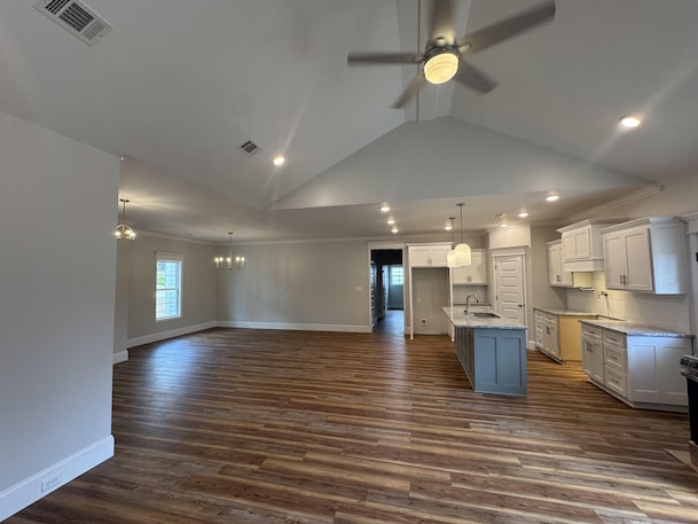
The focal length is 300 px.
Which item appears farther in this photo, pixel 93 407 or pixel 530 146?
pixel 530 146

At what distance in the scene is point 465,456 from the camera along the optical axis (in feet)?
8.36

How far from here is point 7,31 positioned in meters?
1.54

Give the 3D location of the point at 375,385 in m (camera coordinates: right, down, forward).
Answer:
(0.36, 1.75, 4.24)

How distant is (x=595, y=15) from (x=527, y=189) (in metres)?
2.22

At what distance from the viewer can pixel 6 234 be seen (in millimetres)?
1886

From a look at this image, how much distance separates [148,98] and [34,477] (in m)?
2.84

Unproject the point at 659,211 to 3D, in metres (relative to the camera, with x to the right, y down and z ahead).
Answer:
(3.89, -0.63, 3.85)

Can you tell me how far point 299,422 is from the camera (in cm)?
315

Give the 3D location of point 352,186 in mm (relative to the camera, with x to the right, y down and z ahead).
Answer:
(43, -1171, 4610)

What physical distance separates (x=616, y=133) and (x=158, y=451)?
549cm

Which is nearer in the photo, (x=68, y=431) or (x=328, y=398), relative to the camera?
(x=68, y=431)

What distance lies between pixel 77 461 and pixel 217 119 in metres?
3.08

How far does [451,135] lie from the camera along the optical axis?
4.39 meters

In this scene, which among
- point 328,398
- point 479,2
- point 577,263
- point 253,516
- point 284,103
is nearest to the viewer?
point 253,516

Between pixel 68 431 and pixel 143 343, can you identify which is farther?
pixel 143 343

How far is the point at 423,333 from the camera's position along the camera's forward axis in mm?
8108

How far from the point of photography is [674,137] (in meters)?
2.97

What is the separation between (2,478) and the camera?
1.85 meters

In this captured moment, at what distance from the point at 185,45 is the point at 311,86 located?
3.80ft

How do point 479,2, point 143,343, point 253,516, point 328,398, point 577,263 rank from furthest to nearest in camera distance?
point 143,343 → point 577,263 → point 328,398 → point 479,2 → point 253,516

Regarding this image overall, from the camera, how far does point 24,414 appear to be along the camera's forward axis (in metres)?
1.96

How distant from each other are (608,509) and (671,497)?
0.55 metres
